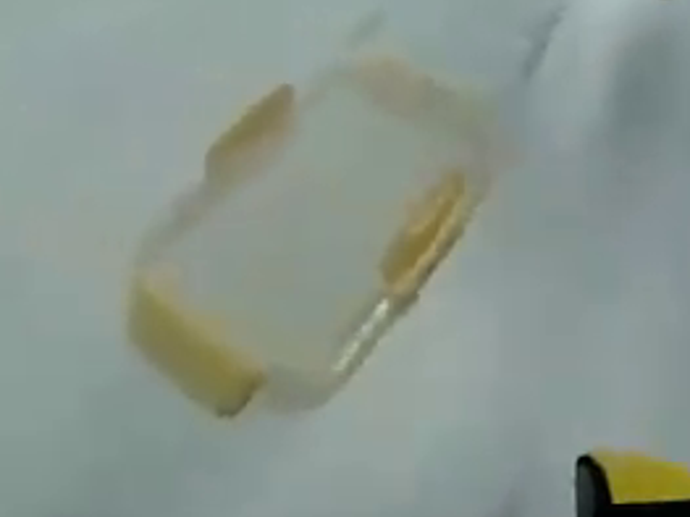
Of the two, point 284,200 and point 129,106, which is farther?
point 129,106

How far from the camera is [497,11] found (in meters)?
0.360

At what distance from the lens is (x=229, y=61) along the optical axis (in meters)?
0.323

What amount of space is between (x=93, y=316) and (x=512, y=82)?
0.874 feet

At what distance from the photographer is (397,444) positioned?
0.202 metres

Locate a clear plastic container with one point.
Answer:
(313,237)

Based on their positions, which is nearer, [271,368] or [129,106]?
[271,368]

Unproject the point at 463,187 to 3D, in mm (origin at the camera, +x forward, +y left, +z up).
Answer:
(267, -58, 34)

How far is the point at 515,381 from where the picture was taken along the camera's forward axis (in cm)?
21.6

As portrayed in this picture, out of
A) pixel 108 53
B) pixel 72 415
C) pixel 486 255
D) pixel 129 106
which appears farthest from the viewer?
pixel 108 53

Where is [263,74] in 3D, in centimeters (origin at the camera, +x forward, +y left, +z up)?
(31.5, 4.7, 10.9)

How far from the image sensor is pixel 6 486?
0.181 meters

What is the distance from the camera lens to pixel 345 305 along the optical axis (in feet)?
0.761

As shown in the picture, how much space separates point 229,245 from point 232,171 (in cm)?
4.1

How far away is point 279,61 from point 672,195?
9.67 inches

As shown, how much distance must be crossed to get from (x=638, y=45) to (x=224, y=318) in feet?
1.127

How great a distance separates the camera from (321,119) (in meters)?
0.293

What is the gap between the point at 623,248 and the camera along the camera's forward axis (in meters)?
0.251
